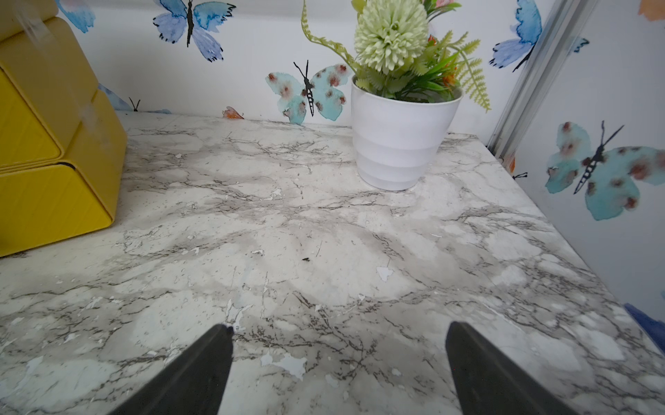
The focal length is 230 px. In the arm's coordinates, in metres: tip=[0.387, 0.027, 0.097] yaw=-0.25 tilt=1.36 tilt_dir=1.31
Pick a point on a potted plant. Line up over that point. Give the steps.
Potted plant: pixel (416, 72)
Going straight down, the gripper lands at: (328, 405)
Offset right in the image ~ 0.076 m
Offset up in the image ~ 0.211 m
Image right, in the arm's axes = (cos(yaw), sin(yaw)) = (cos(-0.25), sin(-0.25)) = (0.969, -0.247)
Image up, in the arm's axes = (-sin(yaw), cos(yaw)) = (0.247, 0.969)
Move = offset right * image right + offset up * image up = 0.076 * (0.969, -0.247) + 0.211 * (0.247, 0.969) = (0.126, 0.186) m
Target = tip + move = (0.387, 0.027) + (0.126, 0.186) = (0.513, 0.213) m
Length of the move = sqrt(0.126**2 + 0.186**2) = 0.225 m
Lined up already (within 0.02 m)? 0.225 >= 0.02, so no
